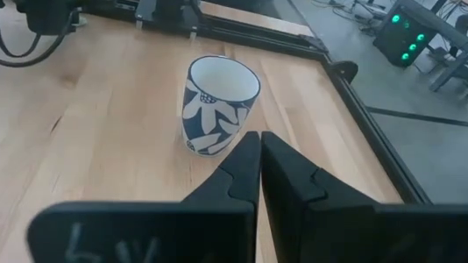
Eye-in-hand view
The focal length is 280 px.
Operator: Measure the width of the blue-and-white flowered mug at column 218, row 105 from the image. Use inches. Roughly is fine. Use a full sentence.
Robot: Width-wise, the blue-and-white flowered mug at column 218, row 105 comes in at 3 inches.
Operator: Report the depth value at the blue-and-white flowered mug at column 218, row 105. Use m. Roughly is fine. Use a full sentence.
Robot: The blue-and-white flowered mug at column 218, row 105 has a depth from the camera of 0.30 metres.
